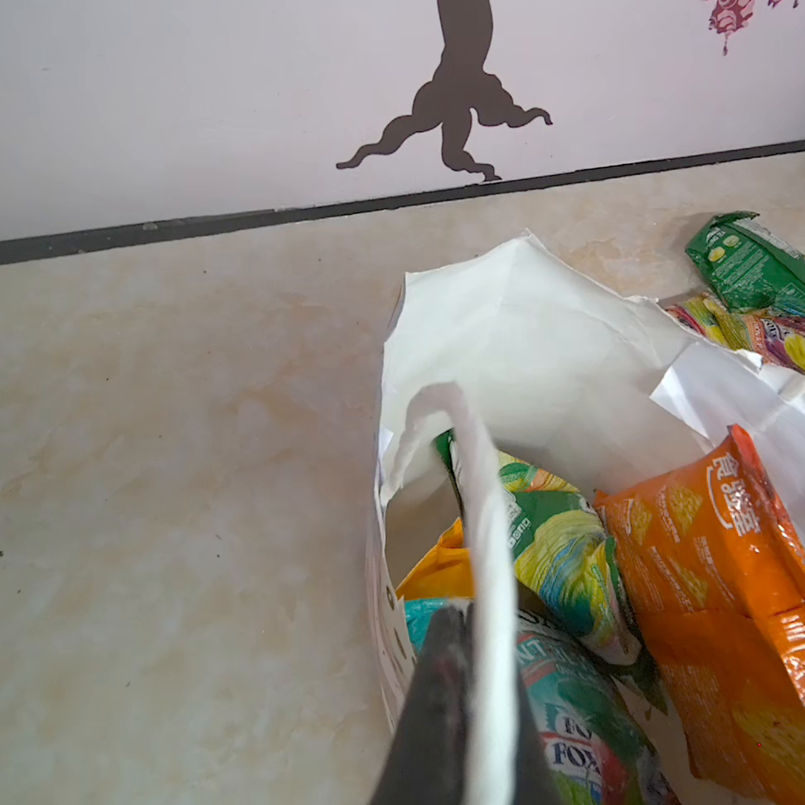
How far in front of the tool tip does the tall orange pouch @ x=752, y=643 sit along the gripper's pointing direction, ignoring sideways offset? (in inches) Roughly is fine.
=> 3 in
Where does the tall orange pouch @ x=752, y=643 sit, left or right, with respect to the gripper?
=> Right
